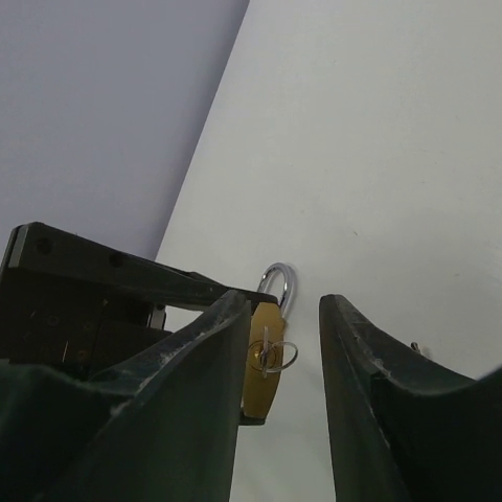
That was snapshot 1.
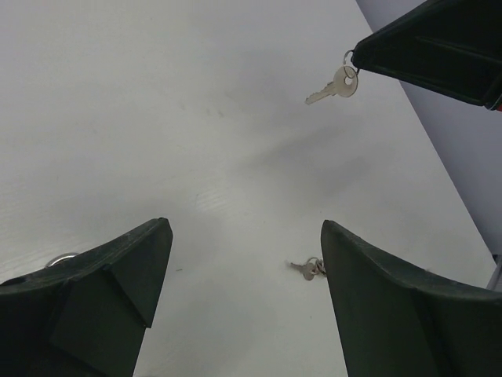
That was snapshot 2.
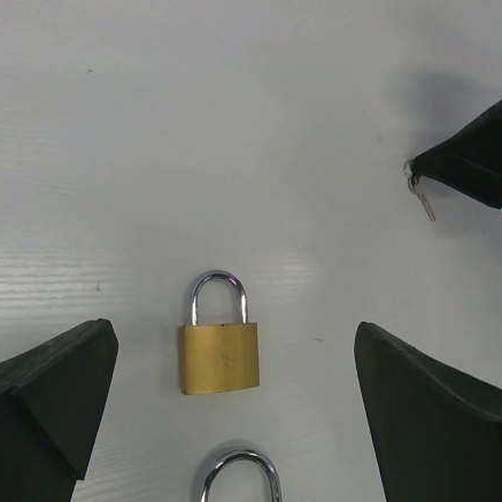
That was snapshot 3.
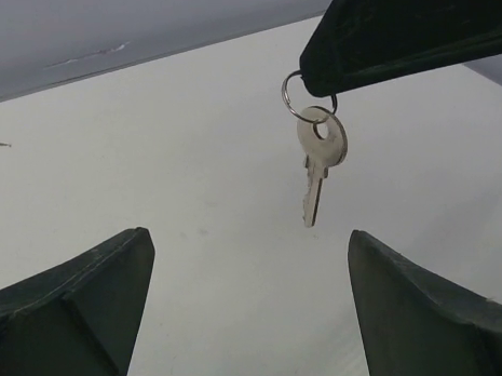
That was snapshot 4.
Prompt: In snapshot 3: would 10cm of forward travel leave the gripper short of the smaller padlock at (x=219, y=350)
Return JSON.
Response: {"estimate": false}

